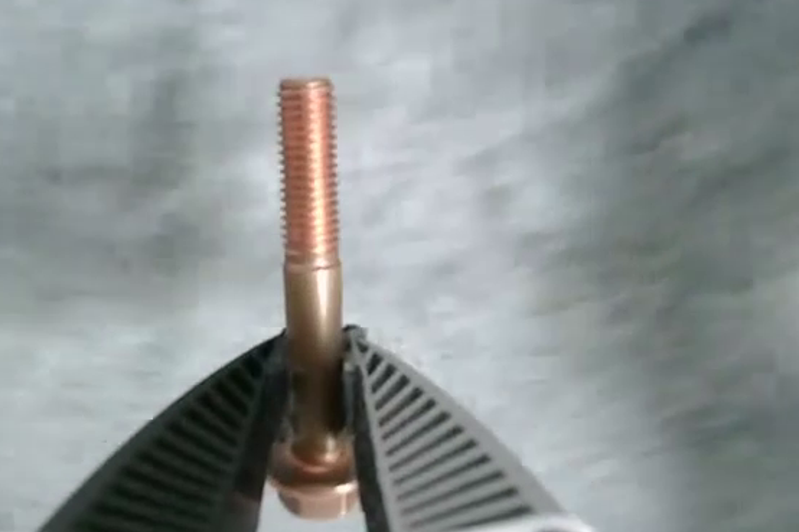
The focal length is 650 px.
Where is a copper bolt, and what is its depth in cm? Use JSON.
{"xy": [313, 467], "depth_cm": 12.2}
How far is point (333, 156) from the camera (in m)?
0.115
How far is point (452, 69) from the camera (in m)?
0.152
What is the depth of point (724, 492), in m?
0.205
